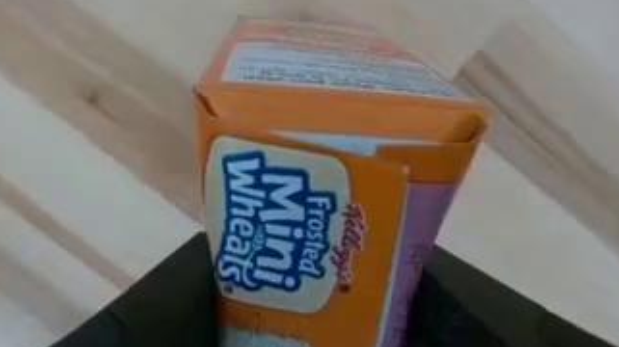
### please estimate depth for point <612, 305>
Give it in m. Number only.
0.235

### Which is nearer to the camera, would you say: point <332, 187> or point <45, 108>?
point <332, 187>

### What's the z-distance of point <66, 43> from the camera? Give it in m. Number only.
0.207

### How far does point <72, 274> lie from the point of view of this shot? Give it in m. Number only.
0.238

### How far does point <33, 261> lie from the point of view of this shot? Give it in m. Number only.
0.236

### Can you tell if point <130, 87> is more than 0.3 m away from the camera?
No

